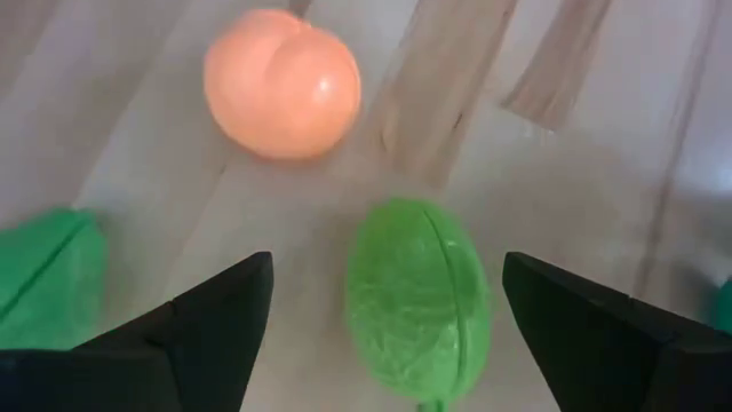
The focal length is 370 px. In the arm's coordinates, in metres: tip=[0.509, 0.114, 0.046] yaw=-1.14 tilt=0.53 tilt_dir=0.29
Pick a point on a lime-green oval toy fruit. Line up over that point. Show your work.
Lime-green oval toy fruit: pixel (418, 300)
Spot straight below the gripper: (395, 270)
Gap right in the picture ≈ 0.007 m
Gap up in the picture ≈ -0.009 m
Picture right, in the arm's axes = (cos(yaw), sin(yaw)) = (cos(-1.14), sin(-1.14)) = (0.418, -0.909)
Picture up, in the arm's axes = (-sin(yaw), cos(yaw)) = (0.909, 0.418)
Move = gap right * picture right + gap up * picture up = 0.007 * (0.418, -0.909) + (-0.009) * (0.909, 0.418) = (-0.005, -0.010) m
New position = tip + move = (0.509, 0.114) + (-0.005, -0.010) = (0.504, 0.104) m
Distance to move = sqrt((-0.005)^2 + (-0.010)^2) = 0.011 m
Already lined up (within 0.02 m)? 0.011 < 0.02, so yes
